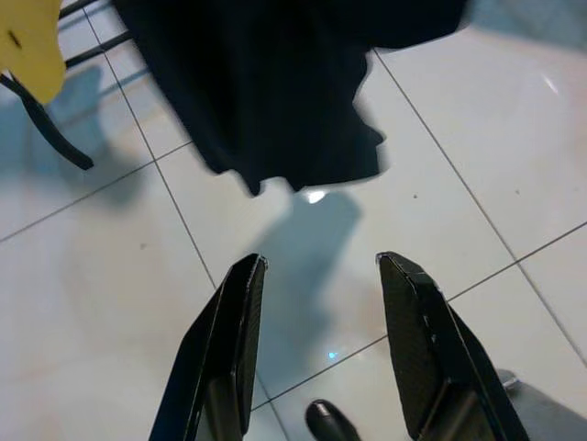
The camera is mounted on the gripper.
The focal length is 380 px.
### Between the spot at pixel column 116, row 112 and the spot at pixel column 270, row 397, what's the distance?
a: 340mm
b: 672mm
b

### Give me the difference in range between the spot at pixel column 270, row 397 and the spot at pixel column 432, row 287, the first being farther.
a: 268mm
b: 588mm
b

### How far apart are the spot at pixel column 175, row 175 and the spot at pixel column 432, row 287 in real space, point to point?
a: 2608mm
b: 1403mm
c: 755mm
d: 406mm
c

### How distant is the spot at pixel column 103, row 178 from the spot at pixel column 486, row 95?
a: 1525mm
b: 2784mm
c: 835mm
c

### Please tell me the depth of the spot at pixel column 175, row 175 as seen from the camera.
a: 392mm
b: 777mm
b

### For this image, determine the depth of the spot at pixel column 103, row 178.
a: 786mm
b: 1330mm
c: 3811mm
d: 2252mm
a

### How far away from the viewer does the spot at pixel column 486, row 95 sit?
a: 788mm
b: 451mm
a

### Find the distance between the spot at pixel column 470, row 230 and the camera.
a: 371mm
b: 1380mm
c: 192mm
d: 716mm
d

